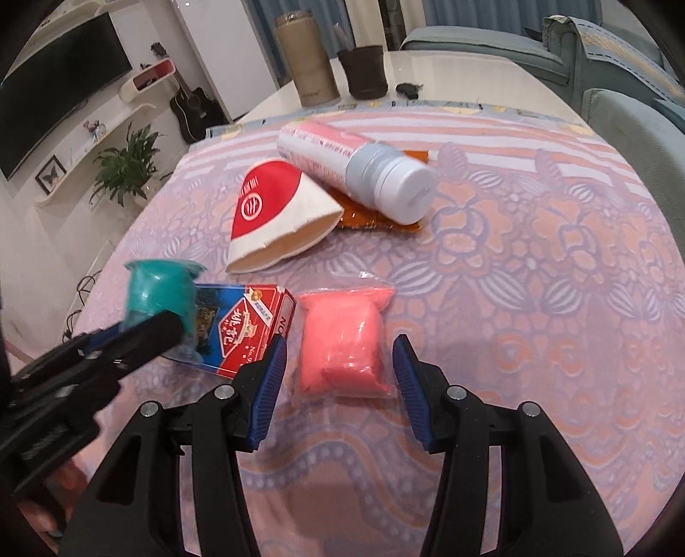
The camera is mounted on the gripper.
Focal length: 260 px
Q: Let me know the depth of the spot at pixel (x=546, y=187).
A: 0.168 m.
Q: Checking: how far is the spot at pixel (x=447, y=386) from my camera right now?
A: 0.082 m.
Q: How far apart, point to point, are the spot at pixel (x=152, y=94) and the spot at pixel (x=270, y=279)?
A: 2.032 m.
Q: How far from the camera would you say the spot at pixel (x=459, y=278) is?
A: 0.147 m.
Q: What's farther from the viewpoint: the spot at pixel (x=152, y=94) or the spot at pixel (x=270, y=279)?
A: The spot at pixel (x=152, y=94).
Q: Work out which of the spot at pixel (x=391, y=331) and the spot at pixel (x=318, y=346) is closer to the camera.
A: The spot at pixel (x=318, y=346).
